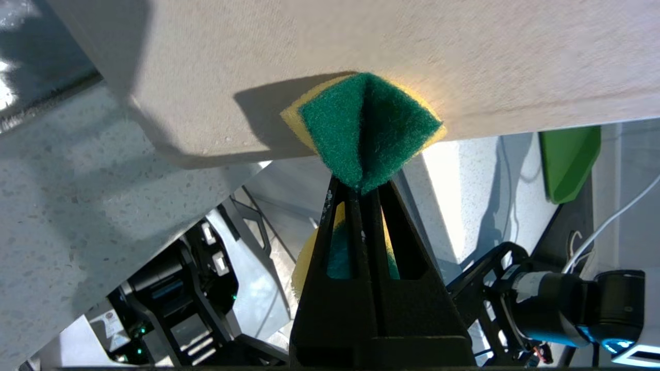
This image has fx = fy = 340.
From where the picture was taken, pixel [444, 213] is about 41.8cm away.
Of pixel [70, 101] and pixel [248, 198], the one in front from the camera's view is pixel [70, 101].
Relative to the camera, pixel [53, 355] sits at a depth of 68.3cm.
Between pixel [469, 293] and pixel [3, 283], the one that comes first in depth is pixel [3, 283].
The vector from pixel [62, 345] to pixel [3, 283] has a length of 71.0cm.
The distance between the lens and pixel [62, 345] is 68.7cm.
